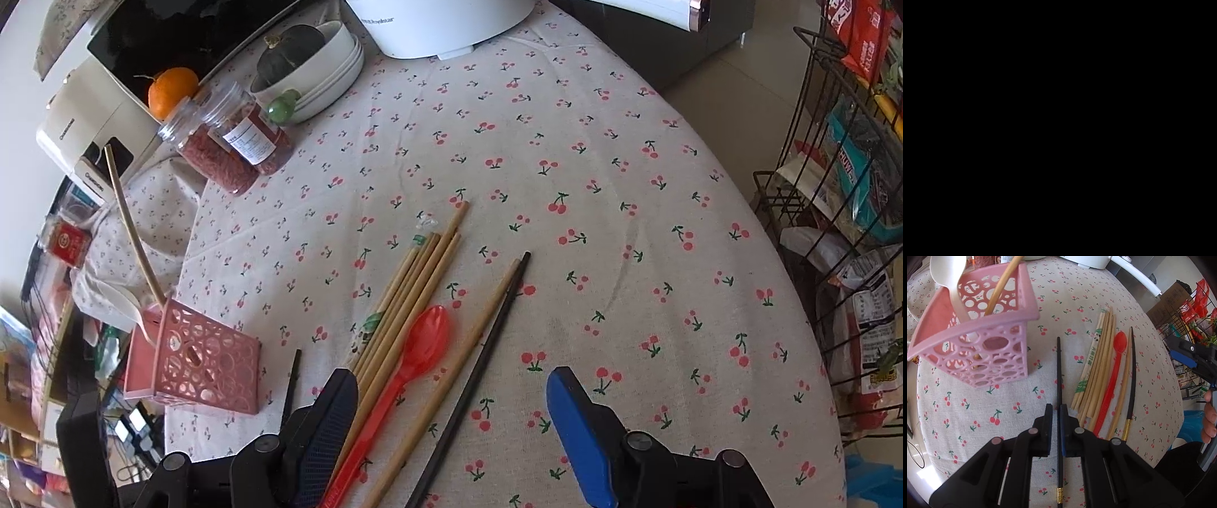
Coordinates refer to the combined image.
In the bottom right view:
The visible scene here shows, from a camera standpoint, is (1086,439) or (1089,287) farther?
(1089,287)

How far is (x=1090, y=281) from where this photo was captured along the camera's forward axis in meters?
0.237

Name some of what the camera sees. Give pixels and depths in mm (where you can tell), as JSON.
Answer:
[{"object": "wooden chopstick", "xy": [1002, 285], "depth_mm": 61}, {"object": "pink perforated basket", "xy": [988, 360], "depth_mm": 71}, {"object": "black chopstick", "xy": [1059, 372], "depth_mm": 143}, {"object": "red plastic spoon", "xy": [1116, 364], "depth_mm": 162}, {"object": "white spoon", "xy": [953, 293]}]

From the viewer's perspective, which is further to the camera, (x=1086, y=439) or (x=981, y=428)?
(x=981, y=428)

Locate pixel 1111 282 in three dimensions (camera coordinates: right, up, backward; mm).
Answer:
(183, 323, -273)

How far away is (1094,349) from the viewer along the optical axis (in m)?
0.161

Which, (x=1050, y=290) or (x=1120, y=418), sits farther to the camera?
(x=1050, y=290)

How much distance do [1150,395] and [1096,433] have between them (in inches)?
5.39

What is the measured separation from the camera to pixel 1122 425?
0.144m

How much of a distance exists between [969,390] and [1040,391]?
0.087 meters

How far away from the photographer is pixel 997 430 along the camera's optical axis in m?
0.110

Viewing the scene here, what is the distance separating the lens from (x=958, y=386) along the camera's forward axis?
0.111m

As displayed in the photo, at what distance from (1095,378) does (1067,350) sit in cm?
5.2

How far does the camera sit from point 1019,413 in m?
0.122

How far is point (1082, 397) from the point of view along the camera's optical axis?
14.2 cm

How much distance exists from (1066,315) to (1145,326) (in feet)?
0.767

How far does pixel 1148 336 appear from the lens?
22.6 centimetres

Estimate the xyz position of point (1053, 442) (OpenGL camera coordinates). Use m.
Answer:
(-0.004, -0.073, -0.120)
